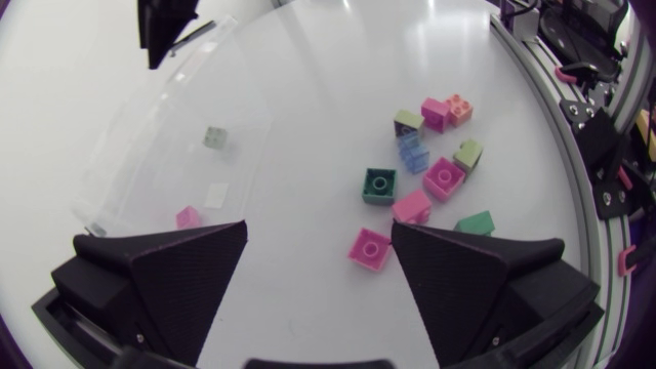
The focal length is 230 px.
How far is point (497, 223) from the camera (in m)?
0.174
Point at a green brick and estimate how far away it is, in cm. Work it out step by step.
Pixel: (379, 188)
Opposite edges: (363, 186), (395, 187)
Size in pixels = sqrt((395 - 363)^2 + (187 - 186)^2) = 32 px
Physical size: about 3.3 cm
Distance = focal length * physical size / size in pixels = 230 * 3.3 / 32 = 23.7 cm
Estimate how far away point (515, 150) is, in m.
0.201
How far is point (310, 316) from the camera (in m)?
0.191
